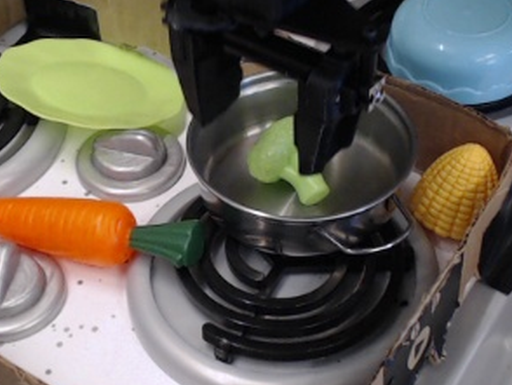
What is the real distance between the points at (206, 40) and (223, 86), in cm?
2.9
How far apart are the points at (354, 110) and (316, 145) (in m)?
0.023
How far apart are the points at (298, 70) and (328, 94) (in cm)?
2.1
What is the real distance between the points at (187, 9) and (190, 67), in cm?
2.3
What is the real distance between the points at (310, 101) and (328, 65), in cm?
1.5
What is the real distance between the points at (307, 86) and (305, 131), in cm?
2.2
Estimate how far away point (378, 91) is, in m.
0.383
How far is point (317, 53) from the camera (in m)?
0.393
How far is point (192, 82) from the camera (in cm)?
42.7
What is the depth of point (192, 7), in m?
0.412
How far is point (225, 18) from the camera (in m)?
0.413
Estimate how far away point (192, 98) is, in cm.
43.4
